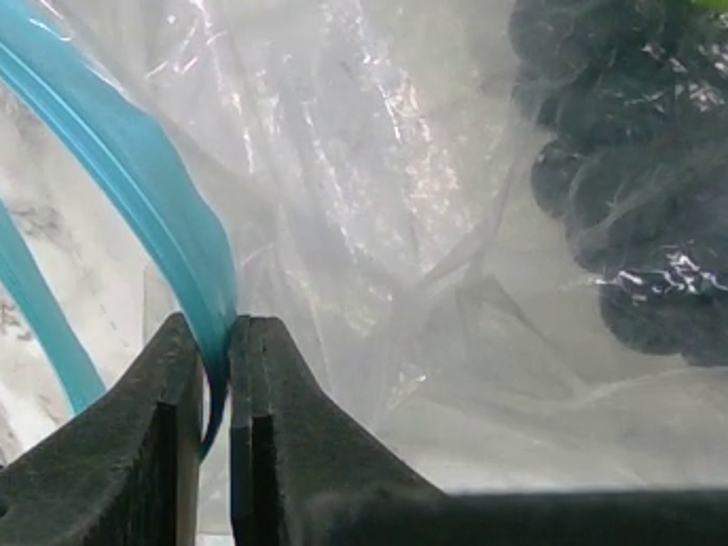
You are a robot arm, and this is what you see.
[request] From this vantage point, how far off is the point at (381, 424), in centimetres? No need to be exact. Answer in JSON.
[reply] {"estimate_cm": 26}
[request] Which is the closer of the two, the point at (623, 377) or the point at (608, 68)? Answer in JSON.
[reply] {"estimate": "point at (608, 68)"}
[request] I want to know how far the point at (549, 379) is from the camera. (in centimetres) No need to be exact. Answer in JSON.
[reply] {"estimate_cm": 23}
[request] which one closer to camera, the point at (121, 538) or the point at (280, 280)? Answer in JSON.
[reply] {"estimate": "point at (121, 538)"}
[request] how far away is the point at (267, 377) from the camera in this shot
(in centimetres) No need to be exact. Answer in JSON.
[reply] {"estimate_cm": 11}
